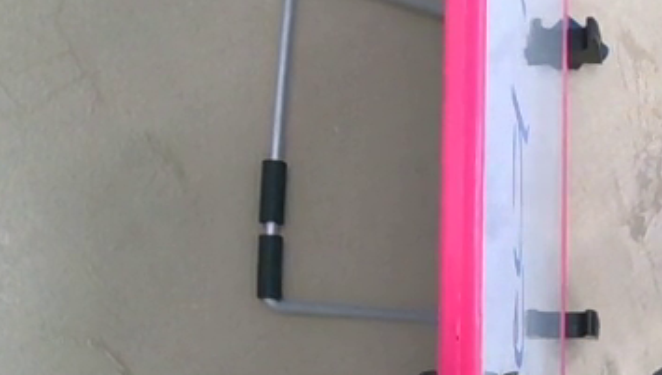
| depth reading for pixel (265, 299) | 0.343 meters |
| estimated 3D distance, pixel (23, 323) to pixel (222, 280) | 0.072 meters |
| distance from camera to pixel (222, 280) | 0.339 meters |
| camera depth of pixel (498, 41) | 0.131 meters |
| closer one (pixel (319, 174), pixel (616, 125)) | pixel (319, 174) |
